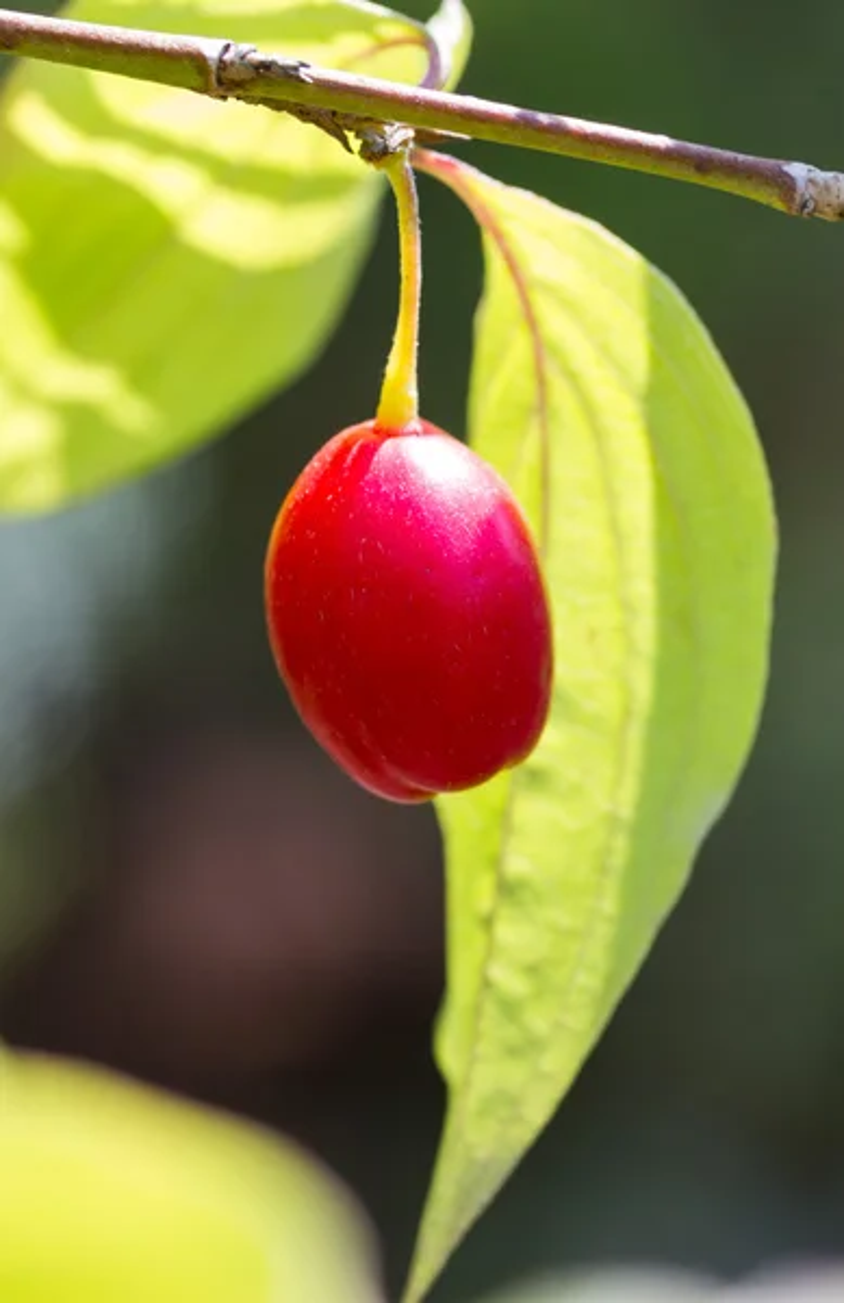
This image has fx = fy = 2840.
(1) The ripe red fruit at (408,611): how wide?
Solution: Somewhere near 1.1 cm.
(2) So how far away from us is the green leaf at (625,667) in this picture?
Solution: 13.8 cm, roughly.
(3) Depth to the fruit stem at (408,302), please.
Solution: Looks like 12.2 cm.
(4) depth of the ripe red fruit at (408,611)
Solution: 11.5 cm, roughly.
